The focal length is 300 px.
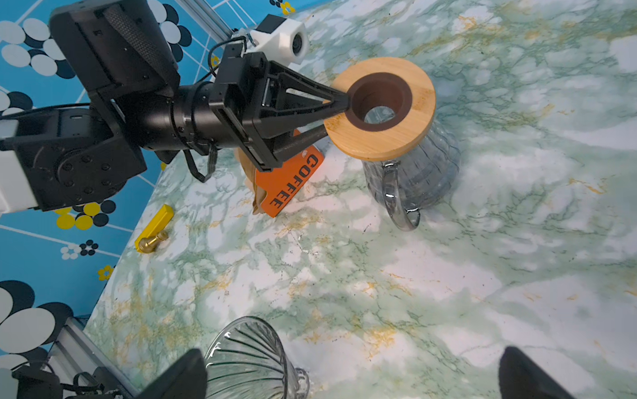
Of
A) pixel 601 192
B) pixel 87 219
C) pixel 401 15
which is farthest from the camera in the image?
pixel 87 219

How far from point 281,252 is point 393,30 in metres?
0.363

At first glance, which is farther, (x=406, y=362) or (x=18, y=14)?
(x=18, y=14)

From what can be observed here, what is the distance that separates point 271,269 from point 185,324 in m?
0.169

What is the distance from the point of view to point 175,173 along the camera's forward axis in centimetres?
69.1

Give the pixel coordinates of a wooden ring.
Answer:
[381, 141]

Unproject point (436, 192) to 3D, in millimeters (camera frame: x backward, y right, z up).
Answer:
(-301, 123, 6)

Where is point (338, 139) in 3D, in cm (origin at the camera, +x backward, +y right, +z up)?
(-26.1, 2.0, 4.9)

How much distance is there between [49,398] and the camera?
0.401 m

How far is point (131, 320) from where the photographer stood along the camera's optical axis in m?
0.564

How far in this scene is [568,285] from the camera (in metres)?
0.224

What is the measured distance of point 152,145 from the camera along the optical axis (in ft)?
0.987

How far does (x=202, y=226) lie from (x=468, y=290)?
44.2 cm

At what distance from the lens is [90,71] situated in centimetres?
24.6

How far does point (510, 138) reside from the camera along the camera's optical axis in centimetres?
29.2

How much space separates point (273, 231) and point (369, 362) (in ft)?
0.704

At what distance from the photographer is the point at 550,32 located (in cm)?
30.9

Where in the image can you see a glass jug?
(422,172)

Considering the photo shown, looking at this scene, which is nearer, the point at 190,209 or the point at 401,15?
the point at 401,15
